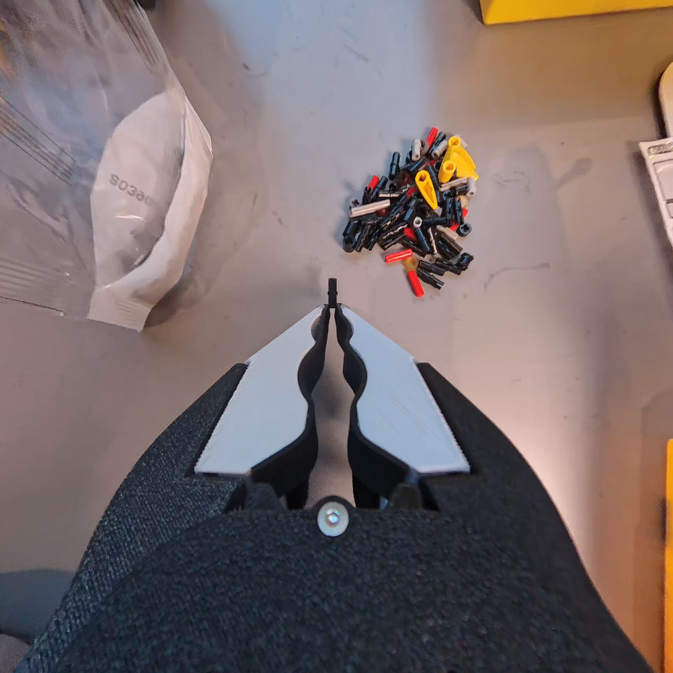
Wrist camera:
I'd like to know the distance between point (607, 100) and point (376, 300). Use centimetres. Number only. 19.8
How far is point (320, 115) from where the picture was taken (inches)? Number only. 7.2
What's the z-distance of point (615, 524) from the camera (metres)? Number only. 0.151
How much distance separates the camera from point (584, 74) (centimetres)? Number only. 18.3
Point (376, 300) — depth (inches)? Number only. 6.6
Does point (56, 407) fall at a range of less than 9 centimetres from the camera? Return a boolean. false
